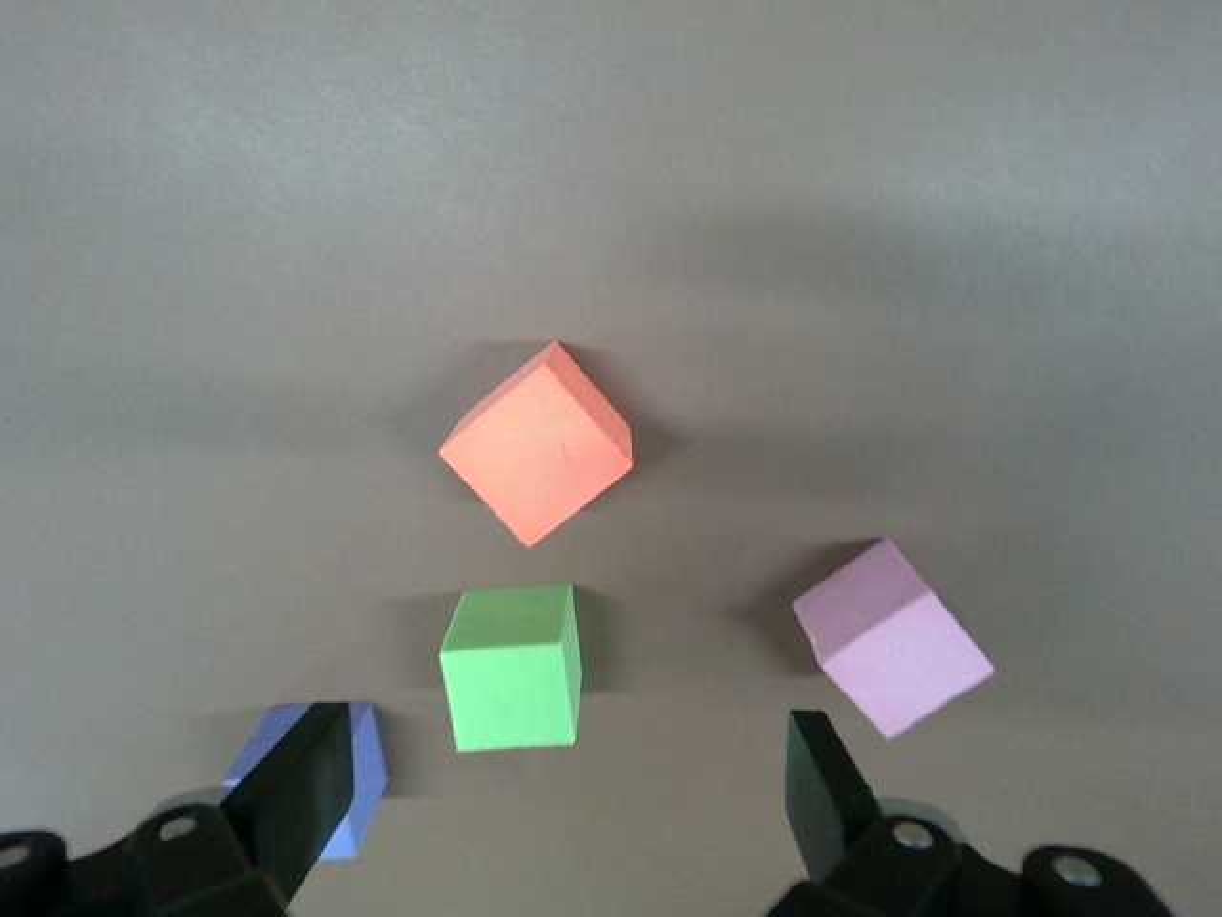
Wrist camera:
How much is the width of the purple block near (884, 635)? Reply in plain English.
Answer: Close to 82 mm.
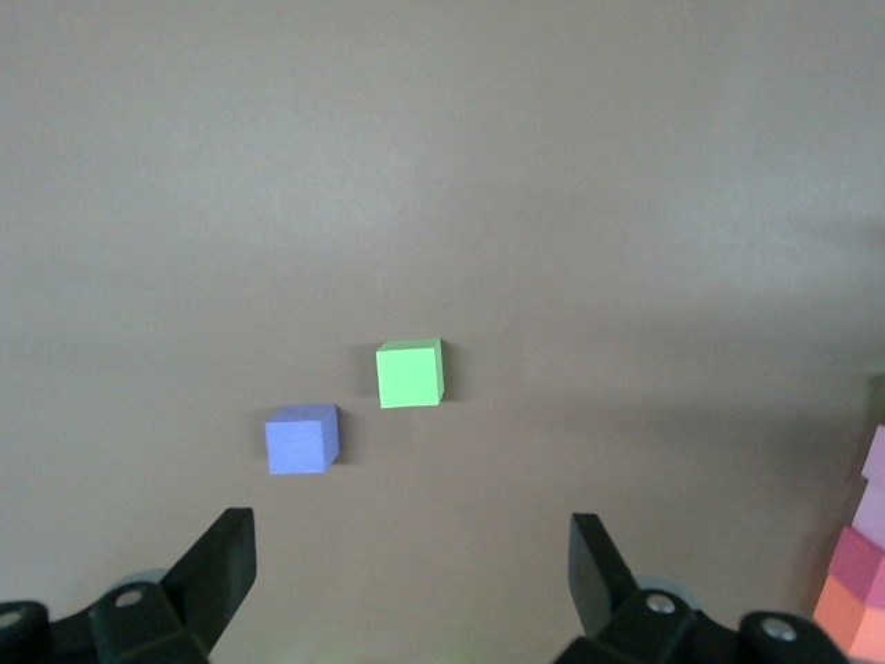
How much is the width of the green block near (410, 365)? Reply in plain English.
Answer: Close to 65 mm.
